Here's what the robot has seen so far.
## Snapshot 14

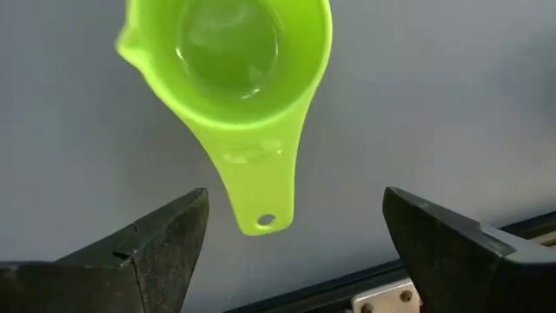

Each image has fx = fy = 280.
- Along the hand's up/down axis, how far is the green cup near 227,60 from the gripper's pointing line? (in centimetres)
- 5.1 centimeters up
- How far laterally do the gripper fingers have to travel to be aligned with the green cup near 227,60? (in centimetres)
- 3.7 centimeters to the left
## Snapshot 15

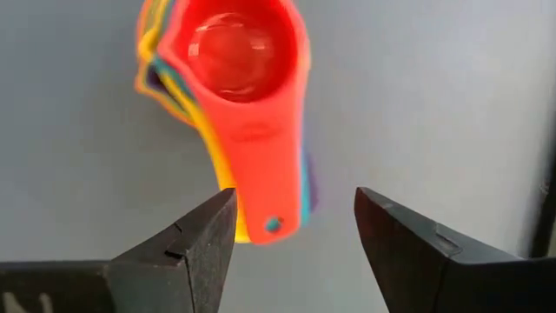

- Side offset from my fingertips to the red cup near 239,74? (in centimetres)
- 2.9 centimeters to the left
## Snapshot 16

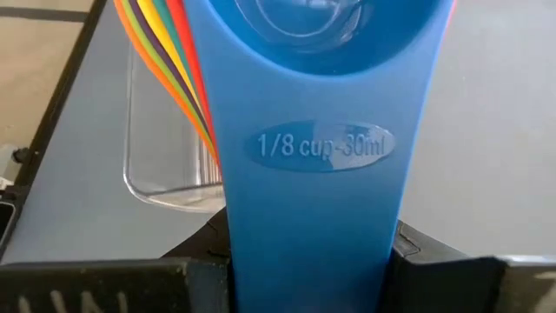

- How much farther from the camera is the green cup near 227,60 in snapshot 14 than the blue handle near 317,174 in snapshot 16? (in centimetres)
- 9.7 centimeters
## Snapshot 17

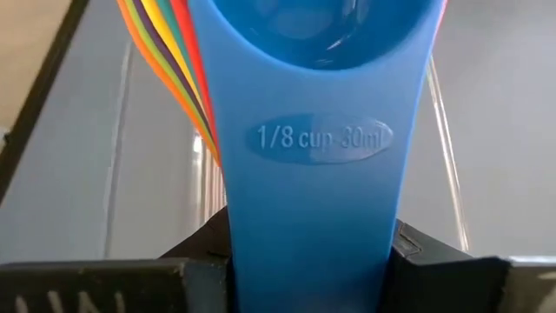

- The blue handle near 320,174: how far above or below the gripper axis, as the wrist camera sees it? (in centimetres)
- 3.3 centimeters up
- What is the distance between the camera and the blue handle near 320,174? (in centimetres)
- approximately 5.7 centimeters
